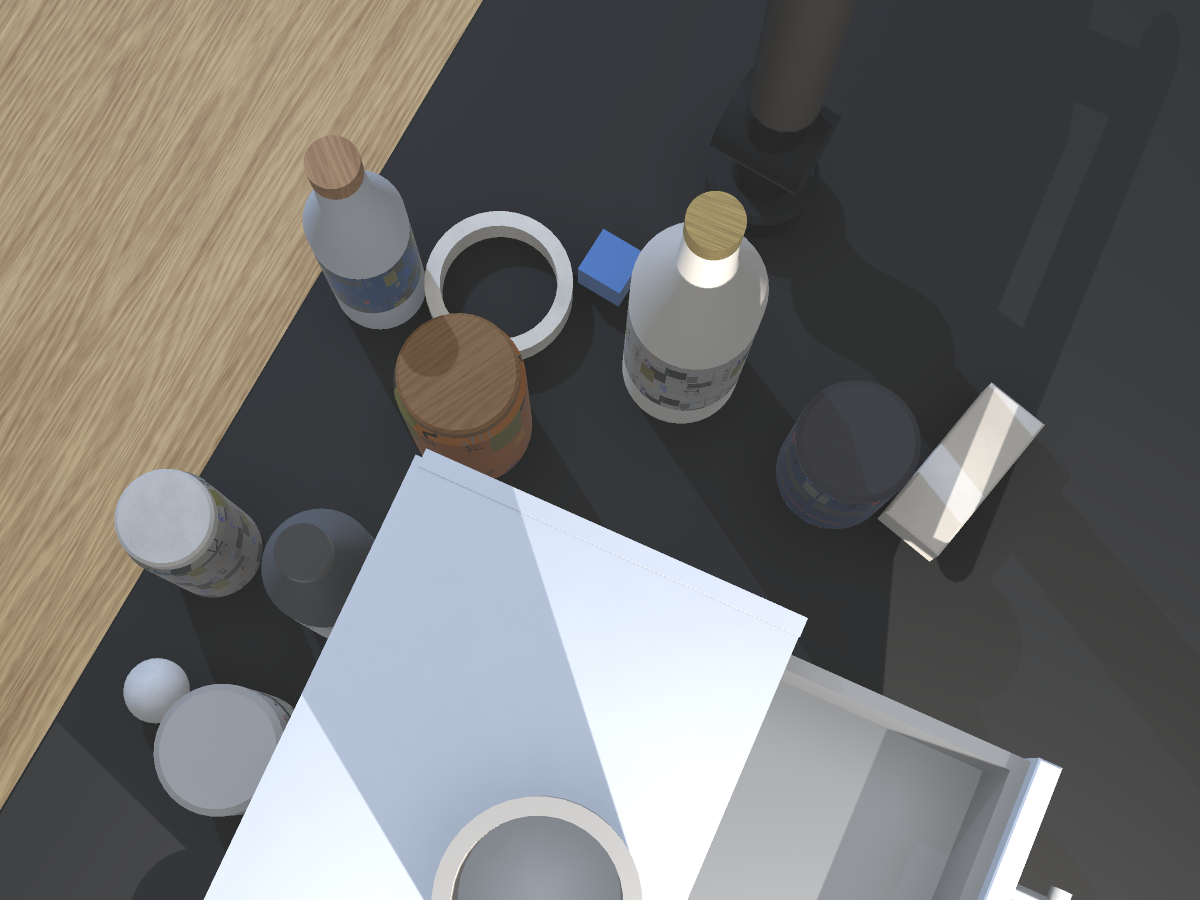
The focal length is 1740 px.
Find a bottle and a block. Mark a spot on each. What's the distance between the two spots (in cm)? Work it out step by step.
Bottle: at (314, 565), depth ≈ 90.5 cm
Block: at (608, 267), depth ≈ 111.6 cm
Offset in the image plane ≈ 23.5 cm
Depth offset = 111.6 − 90.5 = 21.1 cm
Total distance = √(offset in the image plane² + depth offset²) = √(23.5² + 21.1²) = 31.6 cm
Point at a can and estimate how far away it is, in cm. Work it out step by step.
Position in the image: (847, 454)
Edges: (803, 411), (889, 497)
Span in pixels = √((889 − 803)² + (497 − 411)²) = 122 px
Actual span ≈ 7.1 cm
Distance = focal length × actual span / span in pixels = 1740 × 7.1 / 122 = 101.3 cm
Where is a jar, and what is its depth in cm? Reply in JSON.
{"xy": [465, 392], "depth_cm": 97.7}
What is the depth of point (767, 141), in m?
1.020
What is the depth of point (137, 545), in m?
0.965
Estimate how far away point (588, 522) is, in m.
0.844
